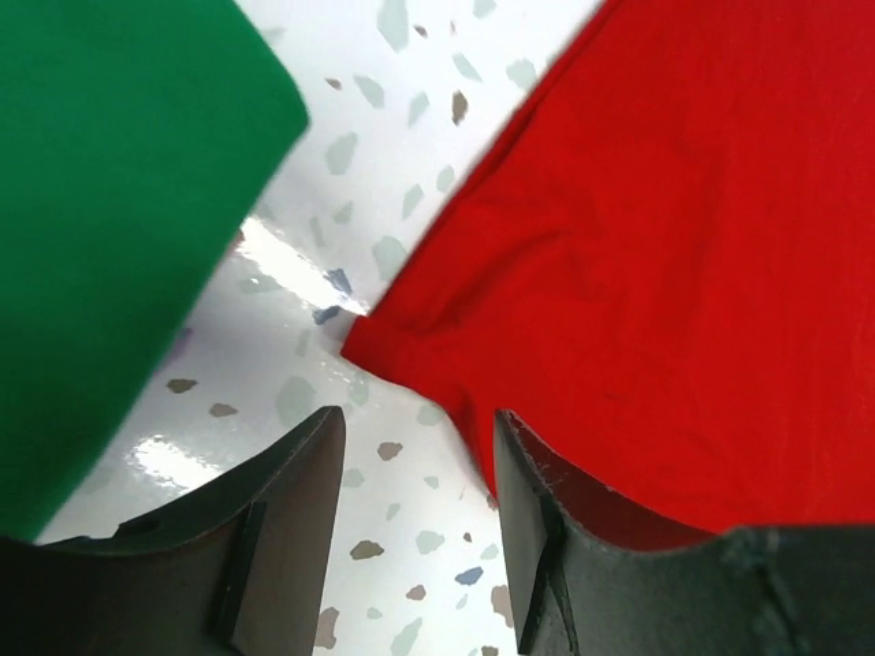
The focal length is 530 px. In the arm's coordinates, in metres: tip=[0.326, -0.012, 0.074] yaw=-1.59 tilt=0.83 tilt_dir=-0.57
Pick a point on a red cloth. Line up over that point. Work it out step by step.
Red cloth: pixel (645, 279)
Where the gripper would land: (336, 370)
Error right in the image ≈ 0.171 m
Error up in the image ≈ 0.031 m
Image right, in the arm's axes = (cos(yaw), sin(yaw)) = (cos(-1.59), sin(-1.59)) = (-0.019, -1.000)
Image up, in the arm's axes = (-sin(yaw), cos(yaw)) = (1.000, -0.019)
Move = error right × image right + error up × image up = 0.171 × (-0.019, -1.000) + 0.031 × (1.000, -0.019) = (0.028, -0.172) m
Goal = tip + move = (0.326, -0.012) + (0.028, -0.172) = (0.354, -0.184) m
Length of the move = √(0.028² + (-0.172)²) = 0.174 m
Lined up to begin with (within 0.02 m)? 0.174 ≥ 0.02, so no
